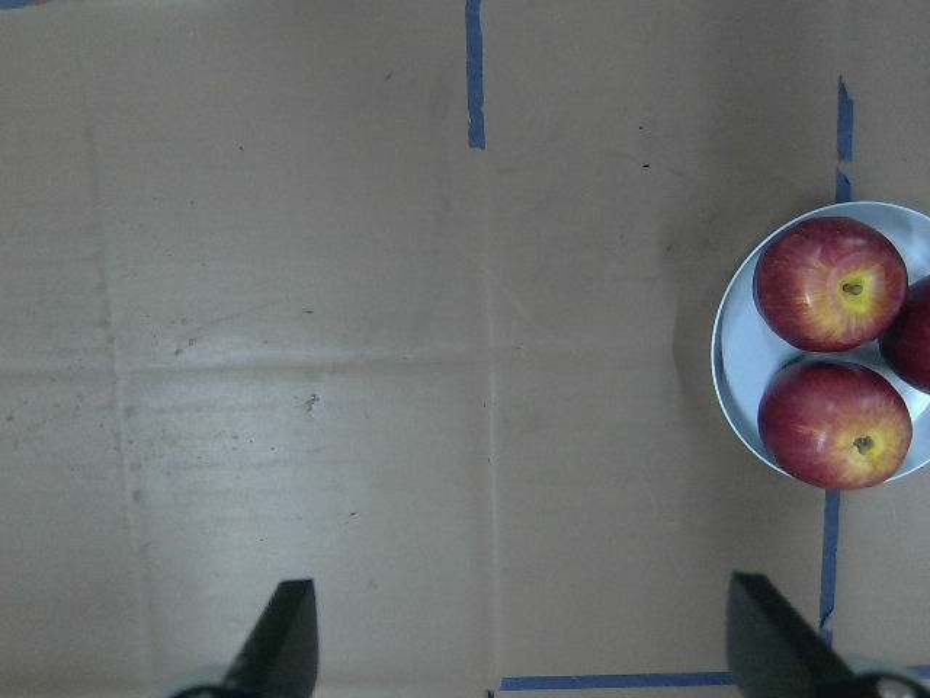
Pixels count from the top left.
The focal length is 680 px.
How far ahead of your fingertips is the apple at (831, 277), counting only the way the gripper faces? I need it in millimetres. Still 222 millimetres.
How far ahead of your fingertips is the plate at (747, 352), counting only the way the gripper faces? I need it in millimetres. Still 284 millimetres.
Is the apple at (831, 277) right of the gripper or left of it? The apple at (831, 277)? right.
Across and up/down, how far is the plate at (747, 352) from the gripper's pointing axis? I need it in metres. Go 0.17 metres to the right and 0.03 metres up.
